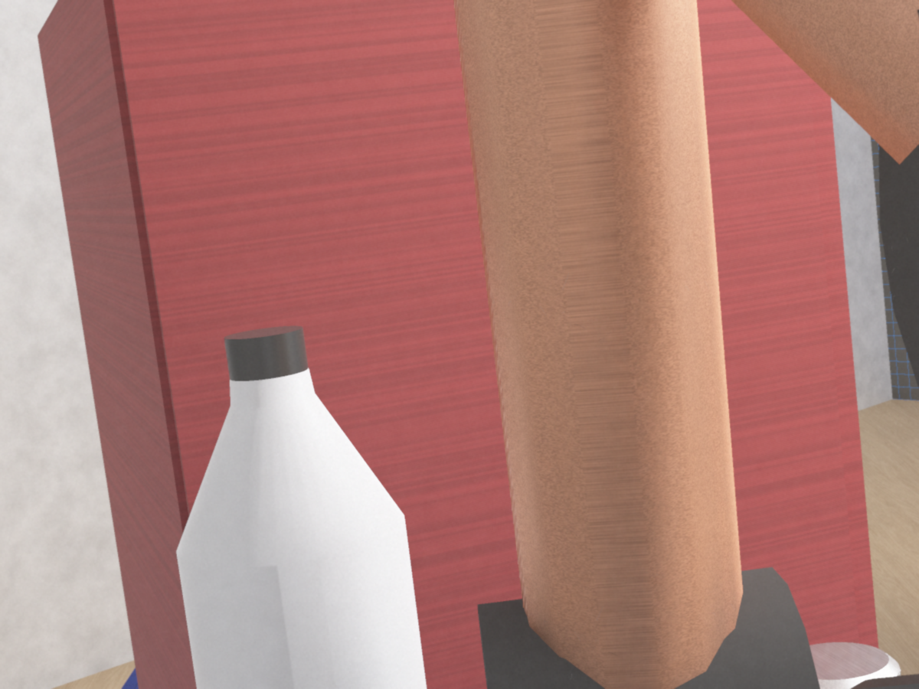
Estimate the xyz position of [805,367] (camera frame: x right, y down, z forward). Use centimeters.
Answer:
(16.5, 1.1, 70.5)

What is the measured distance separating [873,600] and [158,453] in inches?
14.08

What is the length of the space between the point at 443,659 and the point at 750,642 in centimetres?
21.4

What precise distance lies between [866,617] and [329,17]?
0.39 metres

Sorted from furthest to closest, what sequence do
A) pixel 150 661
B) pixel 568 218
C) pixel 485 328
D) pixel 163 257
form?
pixel 150 661
pixel 485 328
pixel 163 257
pixel 568 218

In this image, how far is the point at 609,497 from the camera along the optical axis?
1.478 ft

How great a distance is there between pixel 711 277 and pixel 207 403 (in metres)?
0.24

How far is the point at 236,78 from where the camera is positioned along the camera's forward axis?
0.60 metres

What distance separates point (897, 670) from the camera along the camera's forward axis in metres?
0.63

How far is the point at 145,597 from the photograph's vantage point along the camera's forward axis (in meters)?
0.81

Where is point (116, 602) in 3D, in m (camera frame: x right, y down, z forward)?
(-0.714, 0.538, 3.076)

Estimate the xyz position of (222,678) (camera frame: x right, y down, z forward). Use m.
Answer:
(-0.087, 0.122, 0.542)

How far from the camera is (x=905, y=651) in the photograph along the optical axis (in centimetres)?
262.6

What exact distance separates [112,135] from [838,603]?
1.336 ft

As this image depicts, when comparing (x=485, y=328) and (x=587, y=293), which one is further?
(x=485, y=328)

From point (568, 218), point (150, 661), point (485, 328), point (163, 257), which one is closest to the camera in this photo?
point (568, 218)

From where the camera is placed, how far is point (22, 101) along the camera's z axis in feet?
9.58

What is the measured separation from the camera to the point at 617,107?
424 millimetres

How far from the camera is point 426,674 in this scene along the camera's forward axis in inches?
25.71

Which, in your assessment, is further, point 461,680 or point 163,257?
point 461,680

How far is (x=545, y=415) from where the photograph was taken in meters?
0.45

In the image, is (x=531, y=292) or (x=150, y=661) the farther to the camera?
(x=150, y=661)

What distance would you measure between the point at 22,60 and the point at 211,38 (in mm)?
2481
